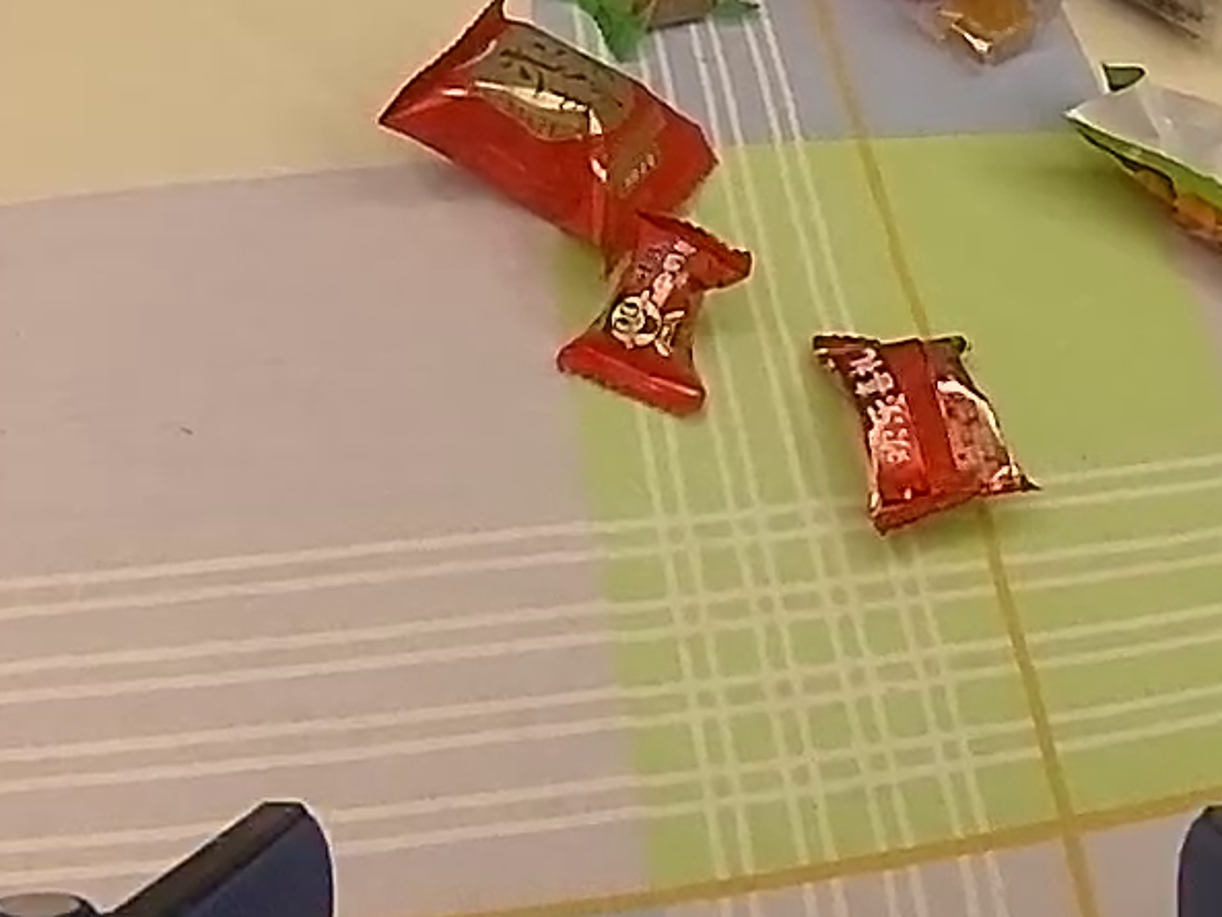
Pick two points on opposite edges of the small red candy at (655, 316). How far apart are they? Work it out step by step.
Actual span ≈ 3.7 cm
Opposite edges: (625, 393), (691, 226)
Apparent span = √((691 − 625)² + (393 − 226)²) = 180 px
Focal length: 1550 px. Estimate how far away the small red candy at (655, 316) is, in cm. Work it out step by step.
Distance from the camera = focal length × actual span ÷ apparent span = 1550 × 3.7 ÷ 180 = 31.9 cm
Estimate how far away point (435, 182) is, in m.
0.344
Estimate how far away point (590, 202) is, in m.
0.323
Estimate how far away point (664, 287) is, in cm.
31.5
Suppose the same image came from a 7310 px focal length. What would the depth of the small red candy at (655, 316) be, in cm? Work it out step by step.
Distance from the camera = focal length × actual span ÷ apparent span = 7310 × 3.7 ÷ 180 = 150.3 cm
